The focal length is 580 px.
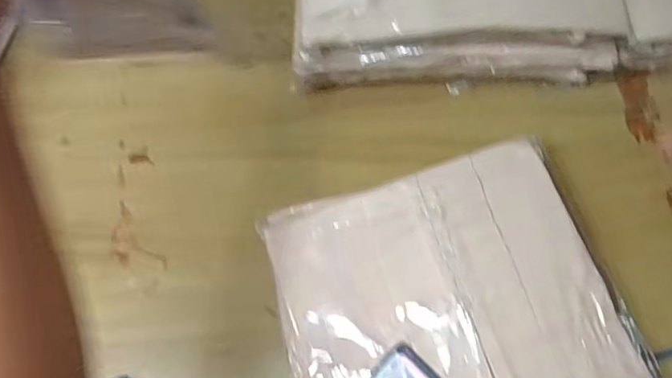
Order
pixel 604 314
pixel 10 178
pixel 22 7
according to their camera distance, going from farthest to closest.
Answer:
pixel 604 314 > pixel 22 7 > pixel 10 178

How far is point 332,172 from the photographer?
1.546 ft

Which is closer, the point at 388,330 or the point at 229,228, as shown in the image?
the point at 388,330

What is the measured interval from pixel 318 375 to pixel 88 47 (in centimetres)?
22.9

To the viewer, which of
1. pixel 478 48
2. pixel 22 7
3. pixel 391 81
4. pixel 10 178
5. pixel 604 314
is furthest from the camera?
pixel 391 81

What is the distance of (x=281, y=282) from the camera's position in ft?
1.340

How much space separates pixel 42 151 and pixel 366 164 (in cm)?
25.5

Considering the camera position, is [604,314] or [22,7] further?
[604,314]

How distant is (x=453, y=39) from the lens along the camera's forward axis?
0.447 meters

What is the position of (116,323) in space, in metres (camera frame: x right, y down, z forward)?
(-0.151, 0.094, 0.439)

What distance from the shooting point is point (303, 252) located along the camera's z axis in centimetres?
41.1

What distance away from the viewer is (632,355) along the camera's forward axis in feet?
1.191

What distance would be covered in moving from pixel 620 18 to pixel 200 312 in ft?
1.297

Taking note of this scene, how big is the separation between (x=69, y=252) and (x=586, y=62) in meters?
0.425

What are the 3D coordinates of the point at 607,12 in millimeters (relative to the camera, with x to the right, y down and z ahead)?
(219, -142, 442)

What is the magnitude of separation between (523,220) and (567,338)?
0.083 metres

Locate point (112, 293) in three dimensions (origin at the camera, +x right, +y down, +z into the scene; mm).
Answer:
(-157, 75, 449)

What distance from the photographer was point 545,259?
0.388m

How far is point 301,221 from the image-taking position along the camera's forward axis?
426 mm

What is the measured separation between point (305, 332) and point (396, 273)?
0.230 feet

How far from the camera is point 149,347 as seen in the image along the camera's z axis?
0.437 meters

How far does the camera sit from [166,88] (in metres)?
0.531

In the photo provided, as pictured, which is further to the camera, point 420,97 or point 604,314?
point 420,97
